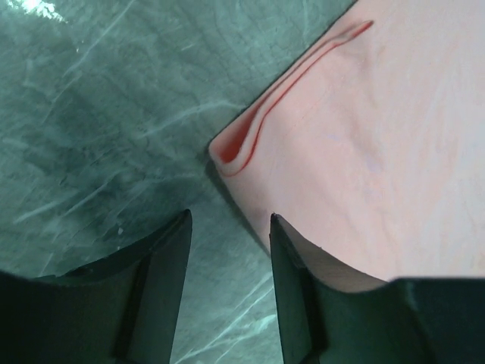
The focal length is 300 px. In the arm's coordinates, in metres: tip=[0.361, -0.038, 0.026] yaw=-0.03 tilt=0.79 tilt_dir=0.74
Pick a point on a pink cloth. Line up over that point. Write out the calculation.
Pink cloth: at (361, 147)
Going straight down, the gripper lands at: (214, 208)
Gap right in the picture ≈ 0.121 m
Gap up in the picture ≈ 0.020 m
Picture right, in the arm's axes = (cos(yaw), sin(yaw)) = (cos(-0.03), sin(-0.03)) = (1.000, -0.030)
Picture up, in the arm's axes = (-sin(yaw), cos(yaw)) = (0.030, 1.000)
Move = gap right × picture right + gap up × picture up = 0.121 × (1.000, -0.030) + 0.020 × (0.030, 1.000) = (0.122, 0.016) m
New position = tip + move = (0.361, -0.038) + (0.122, 0.016) = (0.483, -0.022) m
Length of the move = √(0.122² + 0.016²) = 0.123 m
Lined up before moving (within 0.02 m)? 0.123 ≥ 0.02, so no
